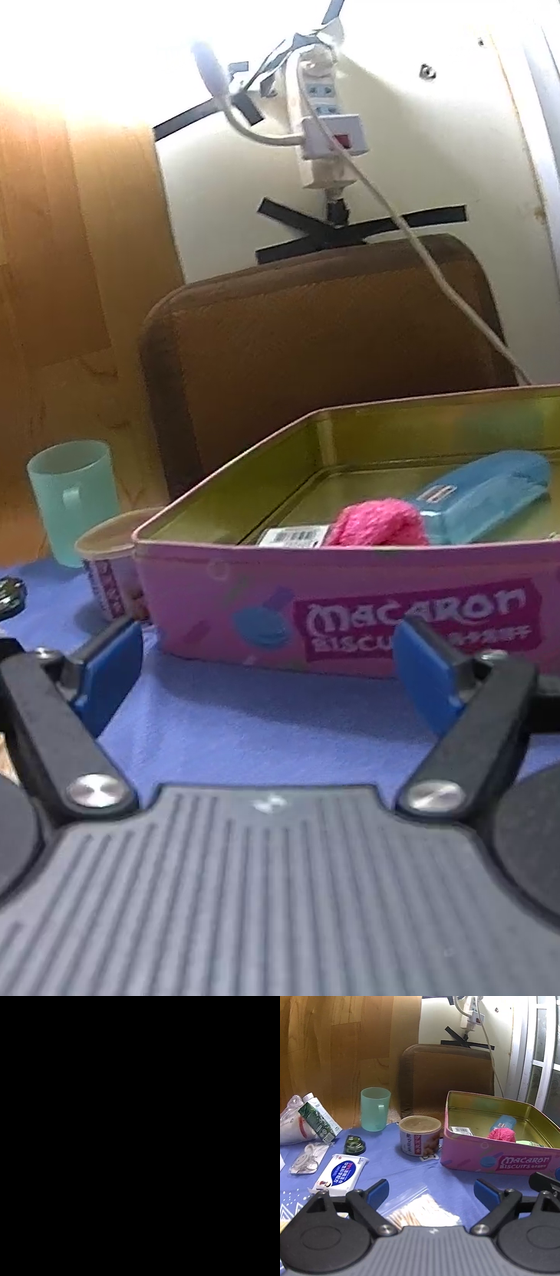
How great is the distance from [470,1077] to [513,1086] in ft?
0.806

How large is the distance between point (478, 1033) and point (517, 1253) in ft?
2.073

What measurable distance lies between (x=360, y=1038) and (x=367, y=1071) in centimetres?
10.7

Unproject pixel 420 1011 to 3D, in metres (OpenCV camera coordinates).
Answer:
(-0.008, -0.387, 0.386)

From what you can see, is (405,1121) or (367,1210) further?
(405,1121)

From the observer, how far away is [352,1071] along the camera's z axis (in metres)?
0.421

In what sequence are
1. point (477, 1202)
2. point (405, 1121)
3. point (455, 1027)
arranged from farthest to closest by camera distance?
point (455, 1027)
point (405, 1121)
point (477, 1202)

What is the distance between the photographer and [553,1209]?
59mm

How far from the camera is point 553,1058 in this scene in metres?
0.368

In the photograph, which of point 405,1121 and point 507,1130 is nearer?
point 507,1130

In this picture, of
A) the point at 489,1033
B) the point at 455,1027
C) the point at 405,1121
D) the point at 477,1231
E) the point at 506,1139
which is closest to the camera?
the point at 477,1231

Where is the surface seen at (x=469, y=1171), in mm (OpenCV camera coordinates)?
(86, 63, 267)

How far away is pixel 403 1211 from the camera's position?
183 millimetres

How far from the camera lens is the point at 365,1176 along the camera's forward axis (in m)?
0.256

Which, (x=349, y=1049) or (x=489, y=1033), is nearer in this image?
(x=349, y=1049)

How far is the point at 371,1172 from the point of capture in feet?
0.874

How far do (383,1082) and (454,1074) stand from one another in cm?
22.9

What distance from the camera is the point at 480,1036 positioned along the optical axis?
481 millimetres

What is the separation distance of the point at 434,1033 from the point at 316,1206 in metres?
0.530

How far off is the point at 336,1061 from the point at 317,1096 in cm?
12.0

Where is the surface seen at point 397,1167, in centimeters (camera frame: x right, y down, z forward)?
(-3.9, 5.5, 27.9)

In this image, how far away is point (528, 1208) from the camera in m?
0.072

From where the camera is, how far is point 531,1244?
0.126 ft
